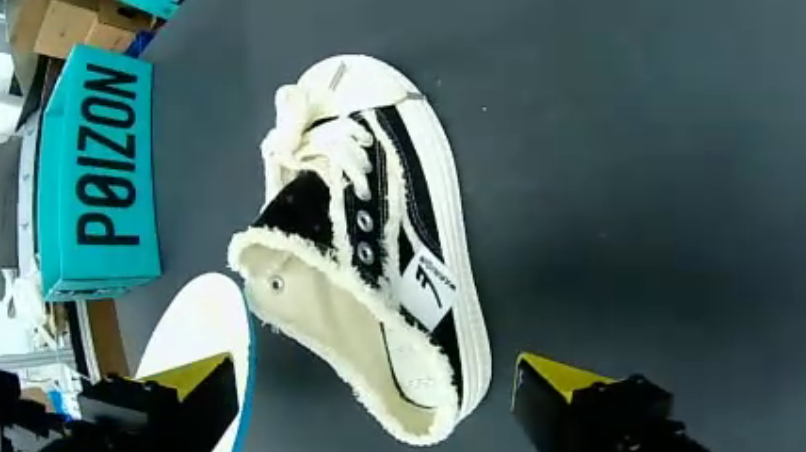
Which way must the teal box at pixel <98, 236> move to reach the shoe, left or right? Right
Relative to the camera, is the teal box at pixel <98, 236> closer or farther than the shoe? Farther
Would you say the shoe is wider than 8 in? No
